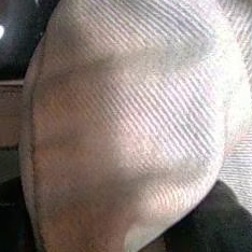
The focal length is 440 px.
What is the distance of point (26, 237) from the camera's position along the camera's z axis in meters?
0.07

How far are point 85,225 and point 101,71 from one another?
2.6 centimetres

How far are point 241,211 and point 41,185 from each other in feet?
0.11

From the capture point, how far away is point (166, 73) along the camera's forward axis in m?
0.07

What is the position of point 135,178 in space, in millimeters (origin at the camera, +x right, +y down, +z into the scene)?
(1, 8, 70)

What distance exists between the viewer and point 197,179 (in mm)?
72

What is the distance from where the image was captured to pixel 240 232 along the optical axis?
70mm

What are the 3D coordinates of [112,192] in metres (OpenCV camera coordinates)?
(-0.002, 0.011, 0.070)

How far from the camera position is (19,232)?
7.0cm

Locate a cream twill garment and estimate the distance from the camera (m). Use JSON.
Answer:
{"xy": [154, 108], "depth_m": 0.071}

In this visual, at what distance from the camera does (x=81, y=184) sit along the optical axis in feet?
0.23

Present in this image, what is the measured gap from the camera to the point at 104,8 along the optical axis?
0.08 meters

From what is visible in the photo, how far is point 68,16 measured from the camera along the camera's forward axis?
7.9 centimetres
